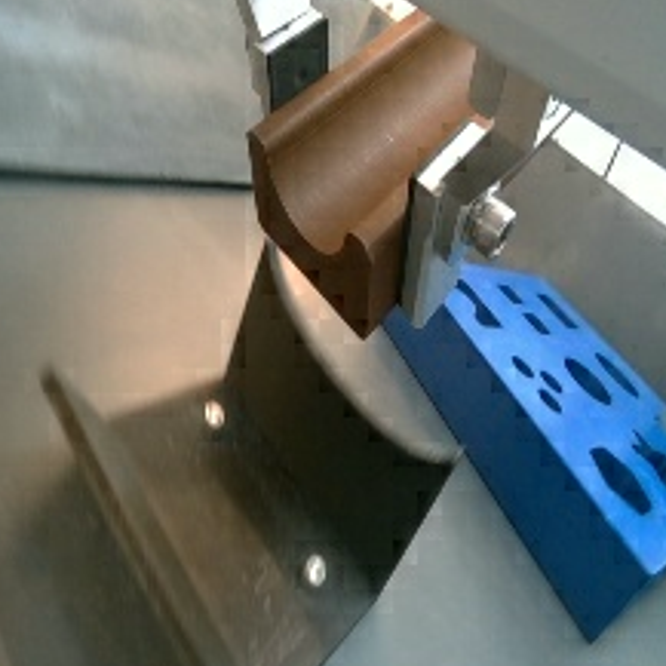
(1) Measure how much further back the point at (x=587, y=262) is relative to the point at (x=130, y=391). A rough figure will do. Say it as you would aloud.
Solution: Twelve inches
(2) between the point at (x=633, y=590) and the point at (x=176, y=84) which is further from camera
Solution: The point at (x=176, y=84)
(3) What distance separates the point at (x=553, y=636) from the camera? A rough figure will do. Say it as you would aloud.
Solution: Ten inches
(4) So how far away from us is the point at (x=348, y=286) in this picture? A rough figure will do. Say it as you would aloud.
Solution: Five inches
